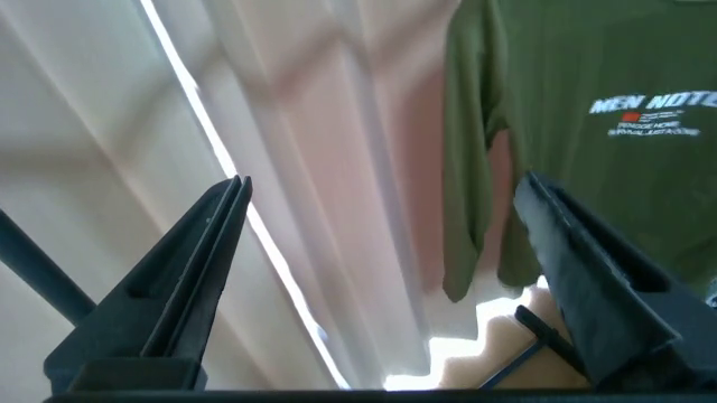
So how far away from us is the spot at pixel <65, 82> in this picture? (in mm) ~368 mm.
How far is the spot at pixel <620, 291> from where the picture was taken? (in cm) ~9.9 cm.
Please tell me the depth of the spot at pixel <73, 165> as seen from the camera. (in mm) ~397 mm.
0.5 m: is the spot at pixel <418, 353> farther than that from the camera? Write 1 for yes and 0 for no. 1
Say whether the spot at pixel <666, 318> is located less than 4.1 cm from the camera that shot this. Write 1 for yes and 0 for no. 0
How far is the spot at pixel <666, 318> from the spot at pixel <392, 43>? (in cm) ~50.6 cm.
